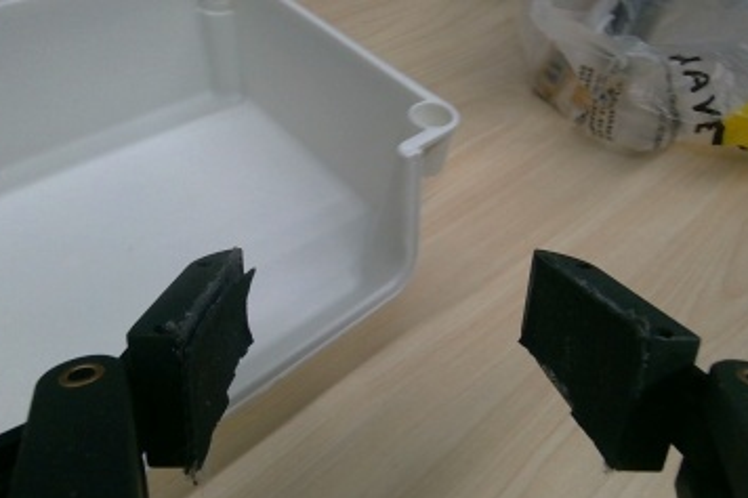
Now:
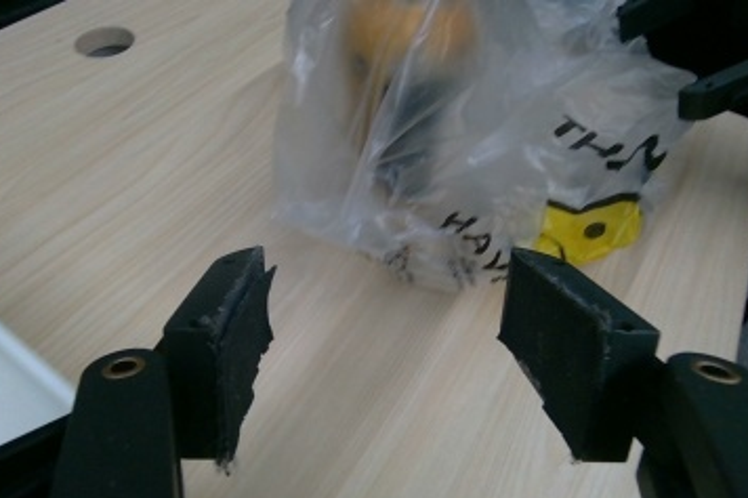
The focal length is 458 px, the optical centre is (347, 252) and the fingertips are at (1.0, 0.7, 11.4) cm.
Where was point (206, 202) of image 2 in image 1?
[424, 61]
